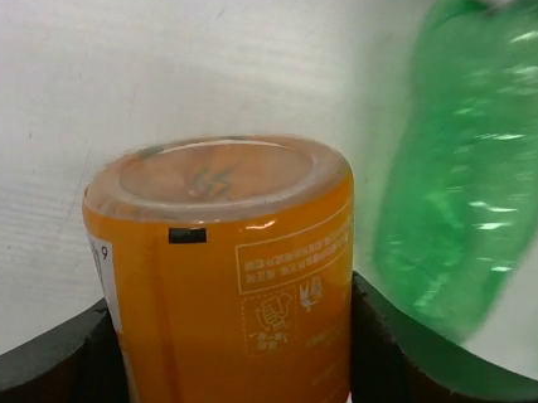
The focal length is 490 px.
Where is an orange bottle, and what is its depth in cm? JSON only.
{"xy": [221, 236], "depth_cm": 8.4}
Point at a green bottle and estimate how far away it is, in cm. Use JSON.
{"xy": [504, 76], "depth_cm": 15.3}
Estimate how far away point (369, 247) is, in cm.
21.7
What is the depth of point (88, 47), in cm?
18.9
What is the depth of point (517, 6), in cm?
15.0
